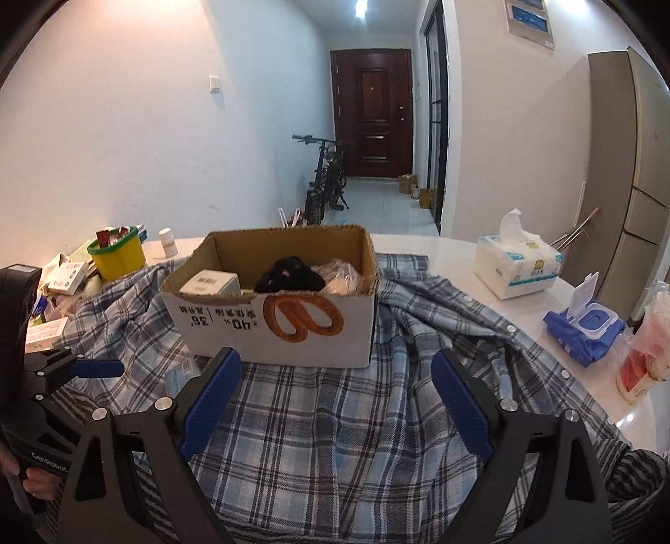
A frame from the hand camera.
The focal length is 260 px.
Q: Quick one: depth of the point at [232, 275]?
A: approximately 27.0 cm
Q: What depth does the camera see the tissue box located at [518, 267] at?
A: approximately 28.4 cm
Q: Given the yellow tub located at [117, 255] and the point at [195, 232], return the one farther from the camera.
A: the point at [195, 232]
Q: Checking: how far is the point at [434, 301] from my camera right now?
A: approximately 31.2 cm
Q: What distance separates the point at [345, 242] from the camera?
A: approximately 31.0 cm
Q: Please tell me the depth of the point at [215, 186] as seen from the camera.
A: approximately 117.3 cm
